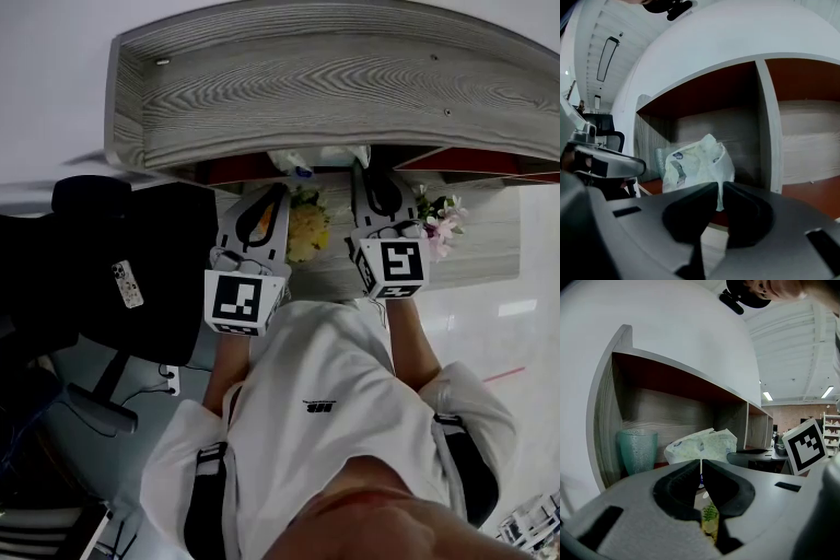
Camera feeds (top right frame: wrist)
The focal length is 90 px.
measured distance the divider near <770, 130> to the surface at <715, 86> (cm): 11
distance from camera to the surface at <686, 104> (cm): 19
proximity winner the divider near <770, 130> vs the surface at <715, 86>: divider near <770, 130>
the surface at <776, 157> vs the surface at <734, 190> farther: surface at <734, 190>
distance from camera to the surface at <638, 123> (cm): 23
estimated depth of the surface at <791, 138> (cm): 13
